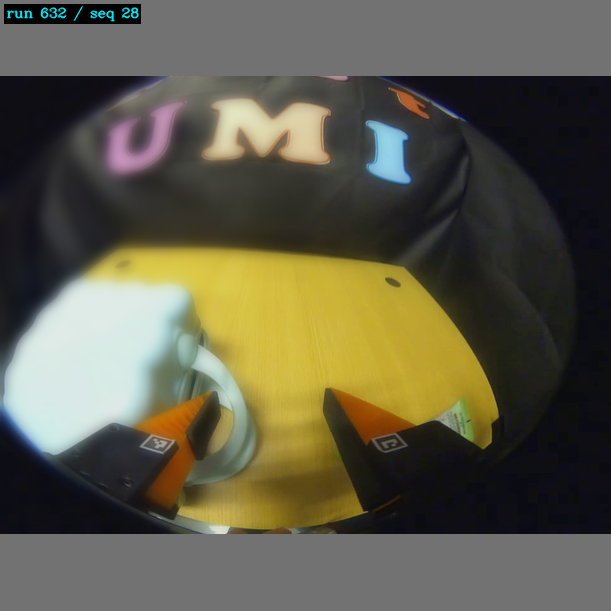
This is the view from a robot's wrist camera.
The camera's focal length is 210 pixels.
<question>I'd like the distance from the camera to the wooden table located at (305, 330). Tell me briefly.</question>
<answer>The distance between the lens and the wooden table located at (305, 330) is 35.0 centimeters.</answer>
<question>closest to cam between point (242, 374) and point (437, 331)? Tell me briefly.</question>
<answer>Weighing point (242, 374) against point (437, 331) for camera distance, the nearer is point (242, 374).</answer>
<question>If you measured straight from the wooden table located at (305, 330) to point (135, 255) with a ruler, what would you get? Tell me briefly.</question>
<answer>The distance of the wooden table located at (305, 330) from point (135, 255) is about 60.6 centimeters.</answer>
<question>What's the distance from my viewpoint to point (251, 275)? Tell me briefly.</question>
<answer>From where the picture was taken, point (251, 275) is about 47.2 centimeters away.</answer>
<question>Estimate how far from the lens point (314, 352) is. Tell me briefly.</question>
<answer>Point (314, 352) appears at a camera distance of 31.3 centimeters.</answer>
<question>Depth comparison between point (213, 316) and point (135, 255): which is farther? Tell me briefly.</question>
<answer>As for point (213, 316) and point (135, 255), the farther away is point (135, 255).</answer>
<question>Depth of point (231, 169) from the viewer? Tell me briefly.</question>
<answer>Along the camera's viewing axis, point (231, 169) is 39.6 centimeters out.</answer>
